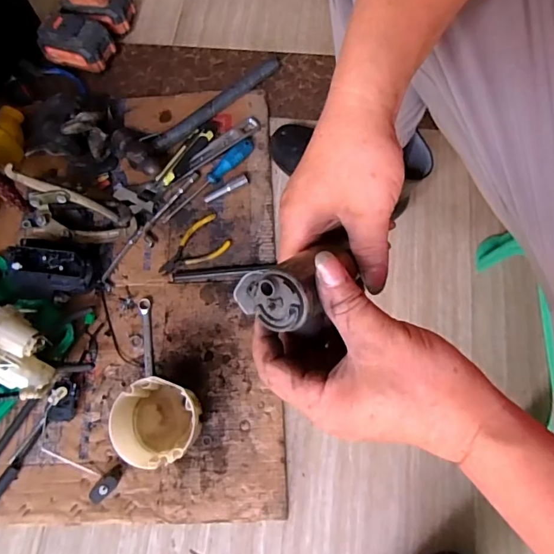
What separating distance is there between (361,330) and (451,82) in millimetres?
228

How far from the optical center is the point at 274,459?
65.5 cm

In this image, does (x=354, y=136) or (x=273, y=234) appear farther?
(x=273, y=234)

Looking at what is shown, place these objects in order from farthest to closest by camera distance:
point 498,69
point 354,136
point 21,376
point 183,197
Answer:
point 183,197, point 21,376, point 498,69, point 354,136

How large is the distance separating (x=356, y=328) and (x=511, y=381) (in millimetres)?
531

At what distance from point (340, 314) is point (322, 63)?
2.479 feet

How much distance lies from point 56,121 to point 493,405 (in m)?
0.811

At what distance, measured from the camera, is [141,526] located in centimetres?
63.3

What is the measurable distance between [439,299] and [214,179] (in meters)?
0.401

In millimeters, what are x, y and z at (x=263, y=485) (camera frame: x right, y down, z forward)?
(-19, 277, 644)

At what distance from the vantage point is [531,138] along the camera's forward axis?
0.348 meters

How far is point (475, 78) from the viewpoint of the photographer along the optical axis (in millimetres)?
357

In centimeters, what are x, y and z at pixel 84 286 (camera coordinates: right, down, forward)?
(-29.1, 1.3, 69.5)

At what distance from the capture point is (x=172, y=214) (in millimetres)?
764

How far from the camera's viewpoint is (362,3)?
0.277 metres

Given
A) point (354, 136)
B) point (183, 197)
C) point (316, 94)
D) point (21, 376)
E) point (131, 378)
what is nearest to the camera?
point (354, 136)

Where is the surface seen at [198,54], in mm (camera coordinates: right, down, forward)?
(-154, -436, 887)

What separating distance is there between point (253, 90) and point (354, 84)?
0.619 m

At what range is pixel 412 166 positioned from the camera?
66.1cm

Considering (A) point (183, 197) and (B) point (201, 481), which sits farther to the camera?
(A) point (183, 197)

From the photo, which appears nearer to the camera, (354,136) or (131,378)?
(354,136)

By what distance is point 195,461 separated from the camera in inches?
25.94

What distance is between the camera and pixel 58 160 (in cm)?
80.3
